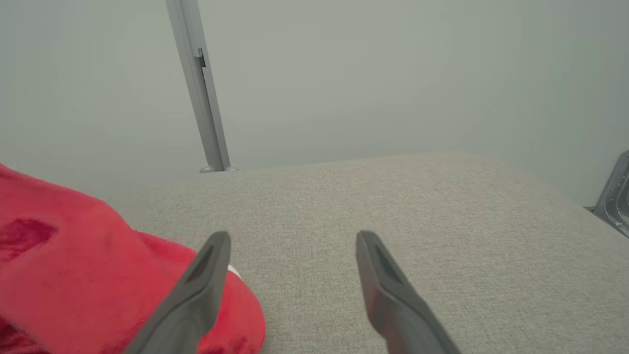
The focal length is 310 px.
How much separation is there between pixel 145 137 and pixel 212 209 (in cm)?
48.9

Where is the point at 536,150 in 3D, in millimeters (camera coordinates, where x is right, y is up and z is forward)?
(527, 62, 787)

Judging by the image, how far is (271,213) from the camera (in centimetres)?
32.9

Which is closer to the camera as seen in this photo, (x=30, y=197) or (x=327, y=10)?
(x=30, y=197)

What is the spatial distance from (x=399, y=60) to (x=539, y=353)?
59.4 cm

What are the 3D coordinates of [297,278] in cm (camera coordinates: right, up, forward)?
(-1.4, -8.2, 24.1)

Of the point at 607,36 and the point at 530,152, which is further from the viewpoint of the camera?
the point at 530,152

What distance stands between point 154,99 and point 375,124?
497 millimetres

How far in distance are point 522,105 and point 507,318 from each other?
0.664 metres

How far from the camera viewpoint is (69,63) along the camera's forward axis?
0.625 meters

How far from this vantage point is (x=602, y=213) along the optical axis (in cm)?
82.7

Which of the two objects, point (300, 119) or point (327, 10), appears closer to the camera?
point (327, 10)

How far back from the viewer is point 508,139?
0.770m

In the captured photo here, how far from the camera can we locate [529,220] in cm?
31.8

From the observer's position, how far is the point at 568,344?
0.194 meters

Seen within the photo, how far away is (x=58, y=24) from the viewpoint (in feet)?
1.947

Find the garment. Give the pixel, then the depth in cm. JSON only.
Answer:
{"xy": [72, 287], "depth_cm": 14.0}

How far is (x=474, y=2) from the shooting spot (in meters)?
0.635
